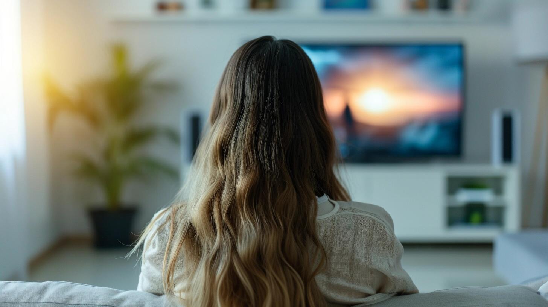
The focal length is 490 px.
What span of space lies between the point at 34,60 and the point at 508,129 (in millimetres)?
3457

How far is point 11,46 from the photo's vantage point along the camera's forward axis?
2947 mm

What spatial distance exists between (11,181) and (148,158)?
1.08 m

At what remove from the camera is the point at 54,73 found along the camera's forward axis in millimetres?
3898

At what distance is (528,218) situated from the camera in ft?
13.1

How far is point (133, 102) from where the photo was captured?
147 inches

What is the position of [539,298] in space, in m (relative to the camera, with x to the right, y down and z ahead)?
(0.41, 0.23, 0.76)

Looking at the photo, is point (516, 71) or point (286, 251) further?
point (516, 71)

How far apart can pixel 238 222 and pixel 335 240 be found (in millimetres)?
169

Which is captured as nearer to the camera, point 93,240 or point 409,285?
point 409,285

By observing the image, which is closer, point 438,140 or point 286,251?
point 286,251

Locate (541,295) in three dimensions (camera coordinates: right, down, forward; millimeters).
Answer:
(428, 227, 788)

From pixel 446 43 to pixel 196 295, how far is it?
11.2ft

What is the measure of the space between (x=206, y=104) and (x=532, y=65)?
2536mm

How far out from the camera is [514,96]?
398 cm

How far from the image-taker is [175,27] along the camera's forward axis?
3.94 m

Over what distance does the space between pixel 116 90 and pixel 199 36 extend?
0.80 meters

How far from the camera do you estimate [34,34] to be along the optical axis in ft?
11.7

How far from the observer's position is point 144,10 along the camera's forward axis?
3947 mm

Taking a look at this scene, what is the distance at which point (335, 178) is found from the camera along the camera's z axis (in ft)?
3.41

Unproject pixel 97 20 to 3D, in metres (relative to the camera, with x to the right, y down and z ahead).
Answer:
(-1.41, -1.06, 3.92)
